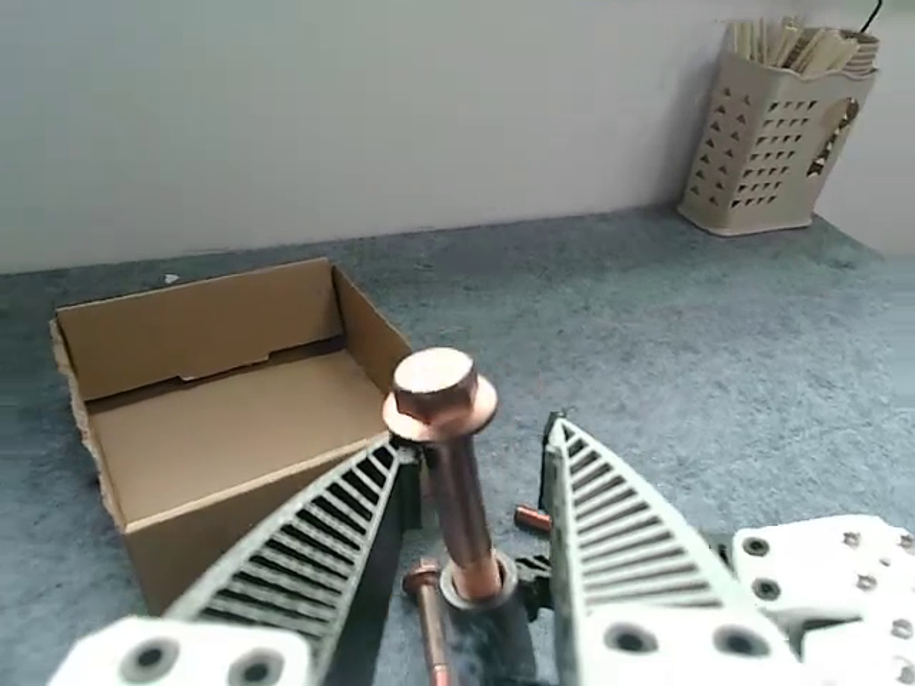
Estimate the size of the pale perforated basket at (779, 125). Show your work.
True size ≈ 14.9 cm
Edges: (751, 232), (796, 75)
Size in pixels = sqrt((796 - 751)^2 + (232 - 75)^2) = 163 px
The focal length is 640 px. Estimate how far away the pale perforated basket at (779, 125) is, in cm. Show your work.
Depth = focal length * true size / size in pixels = 640 * 14.9 / 163 = 58.5 cm
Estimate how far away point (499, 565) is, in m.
0.146
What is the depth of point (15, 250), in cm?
42.8
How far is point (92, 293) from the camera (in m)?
0.429
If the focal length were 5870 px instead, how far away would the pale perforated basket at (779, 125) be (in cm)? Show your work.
Depth = focal length * true size / size in pixels = 5870 * 14.9 / 163 = 536.6 cm
